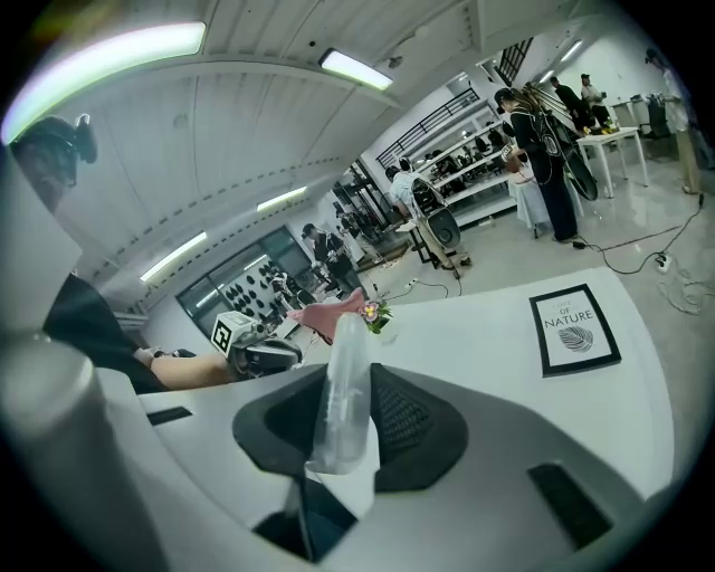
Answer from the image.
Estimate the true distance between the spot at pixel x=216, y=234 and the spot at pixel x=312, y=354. About 3.08 metres.
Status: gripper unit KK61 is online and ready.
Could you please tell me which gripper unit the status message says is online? The status message says that gripper unit KK61 is online.
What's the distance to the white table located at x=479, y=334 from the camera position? About 0.35 metres.
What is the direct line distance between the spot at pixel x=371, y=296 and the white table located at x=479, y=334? About 2.72 metres.
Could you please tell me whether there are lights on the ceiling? Yes, there are.
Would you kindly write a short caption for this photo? A fisheye view across a white table in a bright workshop, with several people working in the background.
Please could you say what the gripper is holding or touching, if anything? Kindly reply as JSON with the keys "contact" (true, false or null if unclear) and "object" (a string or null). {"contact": null, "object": null}
